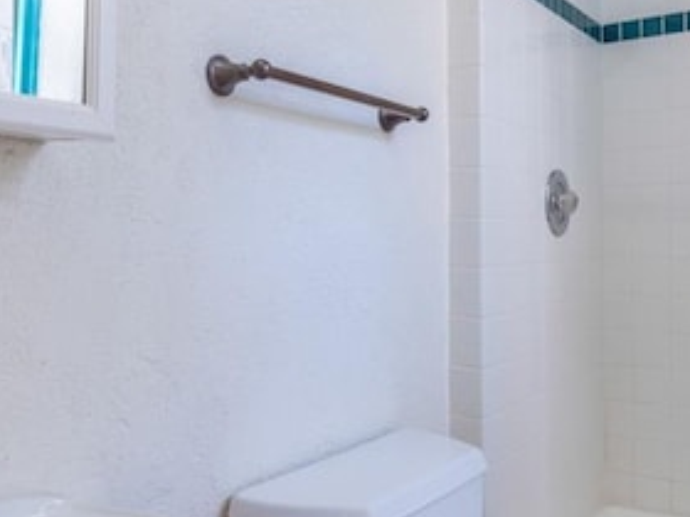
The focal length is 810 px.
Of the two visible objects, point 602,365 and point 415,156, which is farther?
point 602,365

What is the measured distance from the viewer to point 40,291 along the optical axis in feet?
3.12

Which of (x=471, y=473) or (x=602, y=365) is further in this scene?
(x=602, y=365)

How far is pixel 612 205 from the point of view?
235cm

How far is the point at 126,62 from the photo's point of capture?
42.0 inches

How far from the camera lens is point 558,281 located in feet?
6.65

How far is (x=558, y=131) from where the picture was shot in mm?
2053

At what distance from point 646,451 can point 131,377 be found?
5.62ft

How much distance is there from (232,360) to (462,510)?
0.44 m

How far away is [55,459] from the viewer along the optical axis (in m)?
0.95

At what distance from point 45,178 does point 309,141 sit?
504mm

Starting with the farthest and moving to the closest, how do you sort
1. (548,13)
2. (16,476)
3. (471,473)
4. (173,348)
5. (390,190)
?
(548,13) > (390,190) > (471,473) > (173,348) > (16,476)

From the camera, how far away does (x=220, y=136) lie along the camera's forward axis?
119 centimetres

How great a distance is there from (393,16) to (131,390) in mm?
890

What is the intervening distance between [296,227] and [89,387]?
45 centimetres

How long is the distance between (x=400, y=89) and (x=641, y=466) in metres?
1.37

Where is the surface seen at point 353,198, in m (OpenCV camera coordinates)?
(0.02, -0.10, 1.45)

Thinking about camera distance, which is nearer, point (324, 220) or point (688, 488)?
point (324, 220)

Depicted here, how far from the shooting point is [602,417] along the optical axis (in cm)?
230

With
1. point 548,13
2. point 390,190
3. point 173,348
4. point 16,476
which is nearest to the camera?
point 16,476

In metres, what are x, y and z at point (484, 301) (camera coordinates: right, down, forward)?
(0.29, 0.09, 1.67)

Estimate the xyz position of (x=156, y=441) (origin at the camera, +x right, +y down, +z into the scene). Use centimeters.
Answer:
(-25, 25, 107)

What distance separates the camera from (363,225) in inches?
57.9
